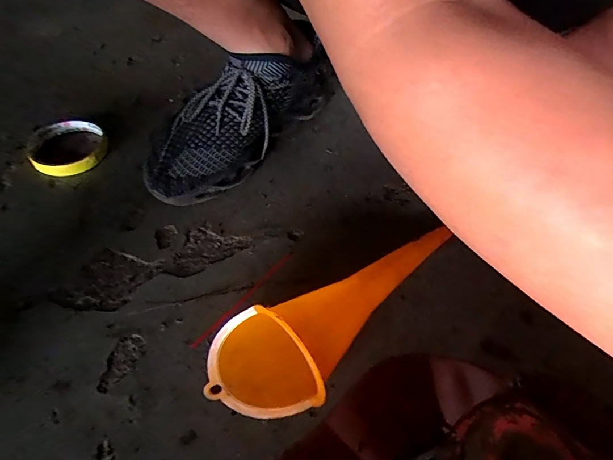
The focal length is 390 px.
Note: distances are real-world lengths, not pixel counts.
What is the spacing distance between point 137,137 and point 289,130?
0.610 ft

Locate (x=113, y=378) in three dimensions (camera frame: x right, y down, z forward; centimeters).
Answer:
(-14.8, 11.3, 29.8)

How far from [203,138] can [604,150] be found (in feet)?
1.145

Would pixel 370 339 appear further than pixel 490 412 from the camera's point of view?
Yes

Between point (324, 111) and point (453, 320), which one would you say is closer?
point (453, 320)

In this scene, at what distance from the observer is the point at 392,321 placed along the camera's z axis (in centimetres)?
34.1

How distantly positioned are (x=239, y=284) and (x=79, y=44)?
1.382 feet

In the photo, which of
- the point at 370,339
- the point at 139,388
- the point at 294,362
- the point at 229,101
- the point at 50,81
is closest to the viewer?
the point at 294,362

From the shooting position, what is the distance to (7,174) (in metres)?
0.430

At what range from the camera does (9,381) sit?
292 mm

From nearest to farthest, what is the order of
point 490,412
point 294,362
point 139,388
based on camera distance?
1. point 490,412
2. point 294,362
3. point 139,388

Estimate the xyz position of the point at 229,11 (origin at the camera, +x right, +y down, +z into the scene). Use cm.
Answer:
(-6.5, -18.4, 32.9)

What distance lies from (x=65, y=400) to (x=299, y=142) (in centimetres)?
35.5

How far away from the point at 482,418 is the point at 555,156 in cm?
14.8

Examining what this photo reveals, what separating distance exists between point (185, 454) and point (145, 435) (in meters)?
0.034

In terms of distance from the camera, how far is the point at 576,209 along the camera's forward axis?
12.6 cm

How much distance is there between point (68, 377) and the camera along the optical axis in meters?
0.297

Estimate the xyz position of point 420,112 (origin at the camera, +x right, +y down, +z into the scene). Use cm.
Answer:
(4.4, -4.5, 15.0)

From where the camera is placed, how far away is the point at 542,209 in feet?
0.430

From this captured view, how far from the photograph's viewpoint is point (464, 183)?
0.147 m

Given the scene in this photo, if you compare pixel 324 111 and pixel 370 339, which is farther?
pixel 324 111

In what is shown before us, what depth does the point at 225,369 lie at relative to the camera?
28.7cm

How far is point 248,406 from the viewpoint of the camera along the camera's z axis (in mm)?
284
